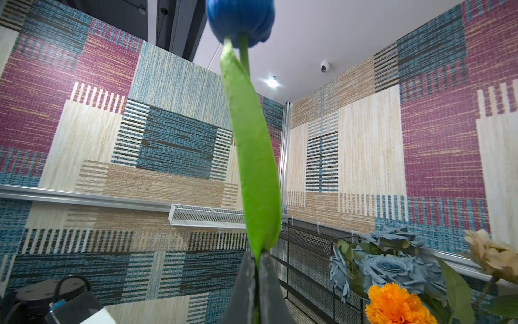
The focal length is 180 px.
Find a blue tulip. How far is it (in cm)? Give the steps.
Position in the image: (236, 17)
Edge pixels: (210, 24), (273, 24)
Size in the image = 273 - 210 = 63 px
Physical size ≈ 3.4 cm
Distance from the camera = focal length * physical size / size in the image = 180 * 3.4 / 63 = 9.7 cm
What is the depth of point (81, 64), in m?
0.569
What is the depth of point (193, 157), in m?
0.719
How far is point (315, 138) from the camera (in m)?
0.780
